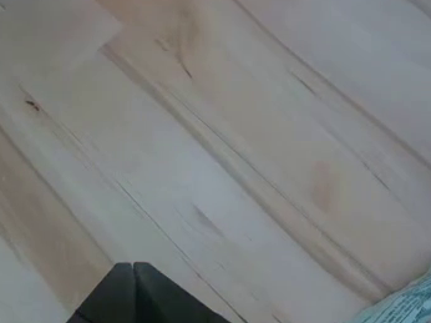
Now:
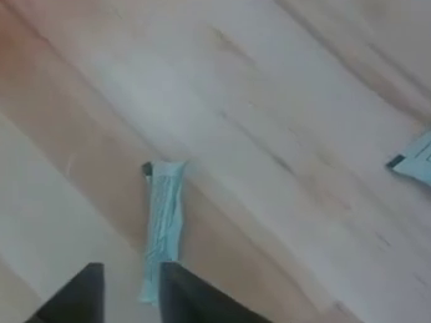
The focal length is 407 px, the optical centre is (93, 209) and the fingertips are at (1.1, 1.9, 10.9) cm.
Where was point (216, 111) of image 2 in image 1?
[192, 272]
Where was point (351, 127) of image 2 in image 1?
[304, 296]
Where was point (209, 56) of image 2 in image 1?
[189, 227]
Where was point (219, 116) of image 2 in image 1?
[194, 276]
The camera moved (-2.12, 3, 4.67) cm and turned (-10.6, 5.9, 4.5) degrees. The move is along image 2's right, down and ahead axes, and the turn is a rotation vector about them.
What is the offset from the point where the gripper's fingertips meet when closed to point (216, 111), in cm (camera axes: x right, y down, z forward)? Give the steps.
In image 1: (192, 272)
Lens distortion: small
Without the rotation = (192, 272) rotated by (10.6, -5.9, -4.5) degrees = (149, 190)
Parallax in y = 190 − 111 = 79 px
Pixels from centre = 190 − 209 = -19 px
Depth = (focal length × move down − pixels from centre × move ahead) ÷ parallax = (407 × 3 − (-19) × 4.67) ÷ 79 = (1221 − (-88.73)) ÷ 79 = 1309.73 ÷ 79 = 16.6 cm
Right of the camera = (x − centre x) × depth ÷ focal length = (216 − 93) × 16.6 ÷ 407 = 5.0 cm
Down from the camera = (y − centre y) × depth ÷ focal length = (111 − 209) × 16.6 ÷ 407 = -4.0 cm
From the fingertips = (right, down, depth) − fingertips = (5.0, -4.0, 16.6) − (1.1, 1.9, 10.9) = (3.9, -5.9, 5.7) cm
If I closed now, would that point be between the fingertips? no
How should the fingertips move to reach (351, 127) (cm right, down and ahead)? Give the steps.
In image 1: (304, 296)
Lens distortion: small
Without the rotation = (304, 296) rotated by (10.6, -5.9, -4.5) degrees = (253, 203)
Parallax in x = 253 − 351 = -98 px
Pixels from centre = 253 − 93 = 160 px
Depth = (focal length × move right − pixels from centre × move ahead) ÷ parallax = (407 × (-2.12) − 160 × 4.67) ÷ (-98) = (-862.84 − 747.2) ÷ (-98) = -1610.04 ÷ (-98) = 16.4 cm
Right of the camera = (x − centre x) × depth ÷ focal length = (351 − 93) × 16.4 ÷ 407 = 10.4 cm
Down from the camera = (y − centre y) × depth ÷ focal length = (127 − 209) × 16.4 ÷ 407 = -3.3 cm
From the fingertips = (right, down, depth) − fingertips = (10.4, -3.3, 16.4) − (1.1, 1.9, 10.9) = (9.3, -5.2, 5.5) cm
If I closed now, would that point be between the fingertips? no
